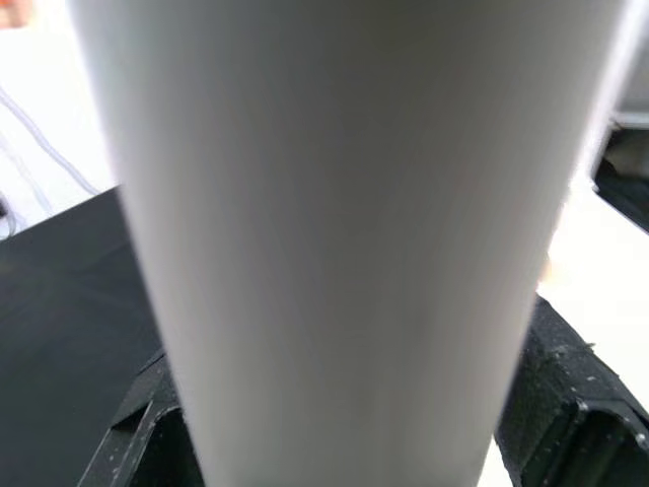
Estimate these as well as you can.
the surface at (347, 133) observed depth (inches): 1.6
the leg located at (345, 232) z-depth (inches): 1.8
distance the surface at (347, 133) to the leg located at (345, 232) (inches): 0.4
